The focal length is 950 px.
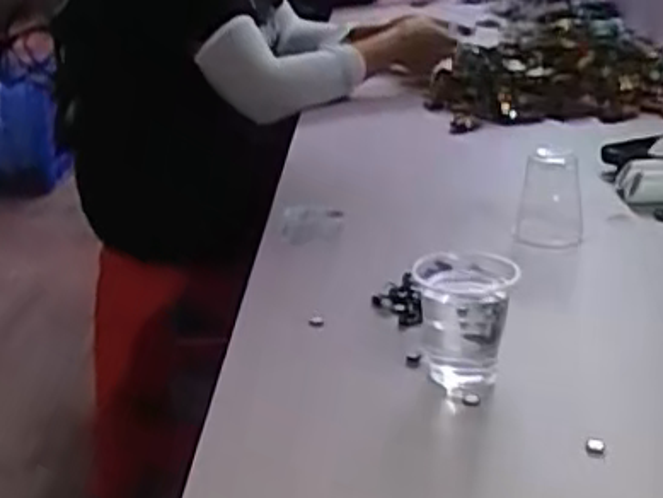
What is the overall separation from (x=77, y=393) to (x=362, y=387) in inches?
55.47

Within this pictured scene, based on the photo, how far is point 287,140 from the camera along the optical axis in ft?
4.068

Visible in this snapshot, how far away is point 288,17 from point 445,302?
3.521 feet

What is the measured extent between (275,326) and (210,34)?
66.1 centimetres

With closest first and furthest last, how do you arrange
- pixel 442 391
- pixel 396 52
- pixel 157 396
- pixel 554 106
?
pixel 442 391 → pixel 554 106 → pixel 396 52 → pixel 157 396

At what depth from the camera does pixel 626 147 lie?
38.30 inches

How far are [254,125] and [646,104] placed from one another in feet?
1.658

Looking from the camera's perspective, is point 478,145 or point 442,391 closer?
point 442,391

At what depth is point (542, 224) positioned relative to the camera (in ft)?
2.720

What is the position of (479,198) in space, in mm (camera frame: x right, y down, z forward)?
(143, -48, 911)

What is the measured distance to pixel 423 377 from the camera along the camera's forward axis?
0.626 metres

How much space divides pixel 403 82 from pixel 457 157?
1.195 feet

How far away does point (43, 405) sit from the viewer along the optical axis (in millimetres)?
1928

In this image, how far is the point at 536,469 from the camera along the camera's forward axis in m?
0.613

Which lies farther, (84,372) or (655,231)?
(84,372)

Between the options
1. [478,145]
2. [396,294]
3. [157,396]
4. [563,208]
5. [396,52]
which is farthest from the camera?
[157,396]

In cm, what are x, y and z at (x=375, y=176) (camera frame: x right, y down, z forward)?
(5.3, -8.6, 112.8)

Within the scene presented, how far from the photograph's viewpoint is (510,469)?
24.11 inches

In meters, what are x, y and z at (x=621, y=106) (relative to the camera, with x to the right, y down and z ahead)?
(0.371, -0.182, 1.210)

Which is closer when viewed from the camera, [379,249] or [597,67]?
[379,249]

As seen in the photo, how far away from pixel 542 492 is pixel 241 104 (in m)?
0.808

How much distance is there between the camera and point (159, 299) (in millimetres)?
1504

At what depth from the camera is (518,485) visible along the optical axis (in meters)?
0.607
